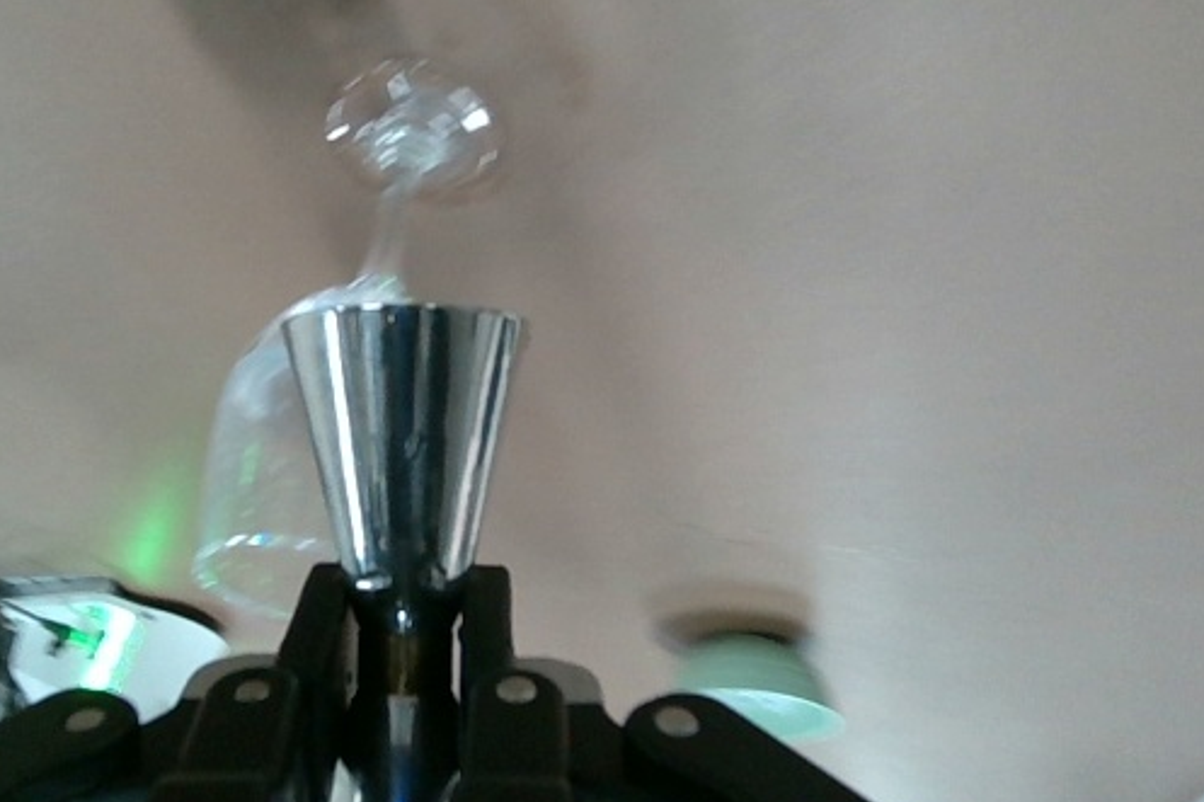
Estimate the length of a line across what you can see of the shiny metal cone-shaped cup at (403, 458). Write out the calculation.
Real span ~ 4.6 cm
Opposite edges: (403, 306), (403, 616)
Apparent span = 616 - 306 = 310 px
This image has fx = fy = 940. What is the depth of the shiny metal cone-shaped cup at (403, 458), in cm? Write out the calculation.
Distance from the camera = focal length * real span / apparent span = 940 * 4.6 / 310 = 13.9 cm
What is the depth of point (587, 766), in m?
0.110
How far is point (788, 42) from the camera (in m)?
0.331
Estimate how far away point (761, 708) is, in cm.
75.5
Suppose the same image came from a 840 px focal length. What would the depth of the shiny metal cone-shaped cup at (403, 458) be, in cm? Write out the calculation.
Distance from the camera = focal length * real span / apparent span = 840 * 4.6 / 310 = 12.5 cm
